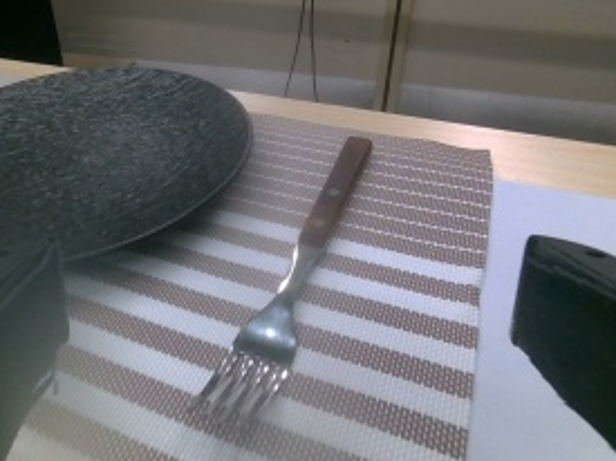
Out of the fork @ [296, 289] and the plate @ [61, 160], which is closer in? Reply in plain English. Looking at the fork @ [296, 289] and the plate @ [61, 160], what sits nearer the lens is the fork.
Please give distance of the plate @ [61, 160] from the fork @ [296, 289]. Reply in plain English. The real-world distance between the plate @ [61, 160] and the fork @ [296, 289] is approximately 16.6 centimetres.
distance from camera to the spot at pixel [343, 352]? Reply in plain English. The z-distance from the camera to the spot at pixel [343, 352] is 19.0 centimetres.
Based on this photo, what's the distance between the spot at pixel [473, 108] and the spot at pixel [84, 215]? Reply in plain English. In the real scene, the spot at pixel [473, 108] and the spot at pixel [84, 215] are separated by 133.2 centimetres, point to point.
